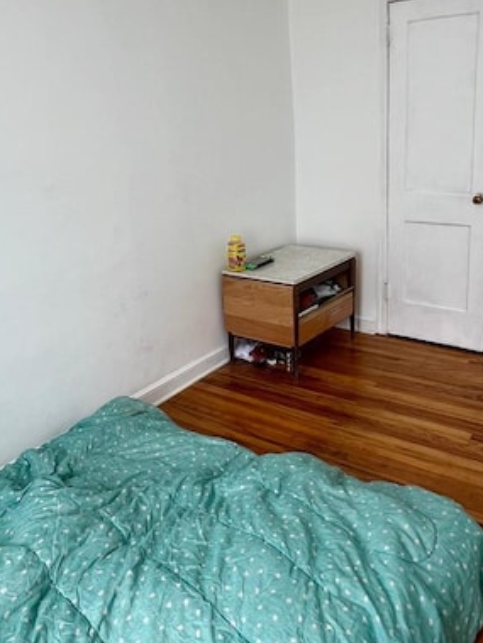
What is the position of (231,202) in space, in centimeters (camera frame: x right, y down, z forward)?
(-6, -72, 330)

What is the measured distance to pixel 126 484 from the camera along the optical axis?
198 centimetres

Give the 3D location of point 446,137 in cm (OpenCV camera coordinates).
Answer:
(118, -108, 316)

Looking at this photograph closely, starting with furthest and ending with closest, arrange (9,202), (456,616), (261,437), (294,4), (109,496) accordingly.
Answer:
1. (294,4)
2. (261,437)
3. (9,202)
4. (109,496)
5. (456,616)

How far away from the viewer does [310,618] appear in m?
1.37

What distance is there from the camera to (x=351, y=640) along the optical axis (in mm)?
1327

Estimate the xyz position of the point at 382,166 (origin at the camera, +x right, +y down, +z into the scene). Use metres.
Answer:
(0.87, -0.98, 3.42)

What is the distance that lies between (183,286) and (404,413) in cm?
131

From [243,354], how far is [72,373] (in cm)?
116

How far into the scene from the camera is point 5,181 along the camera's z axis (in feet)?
7.27

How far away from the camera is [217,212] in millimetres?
3224

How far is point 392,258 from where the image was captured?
3.58 meters

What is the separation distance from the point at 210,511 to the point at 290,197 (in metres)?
2.50

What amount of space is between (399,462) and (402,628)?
1.10 metres

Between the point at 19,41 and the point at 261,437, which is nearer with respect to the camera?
the point at 19,41

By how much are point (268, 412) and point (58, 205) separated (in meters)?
1.40

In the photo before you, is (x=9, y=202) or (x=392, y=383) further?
(x=392, y=383)

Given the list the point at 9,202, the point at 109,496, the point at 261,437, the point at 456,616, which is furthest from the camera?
the point at 261,437

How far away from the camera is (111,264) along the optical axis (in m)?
2.70

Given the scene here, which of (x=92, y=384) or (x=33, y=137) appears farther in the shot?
(x=92, y=384)

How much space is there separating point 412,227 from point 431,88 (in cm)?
82

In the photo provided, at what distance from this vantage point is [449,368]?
10.7 feet

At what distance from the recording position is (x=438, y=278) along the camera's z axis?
345 cm
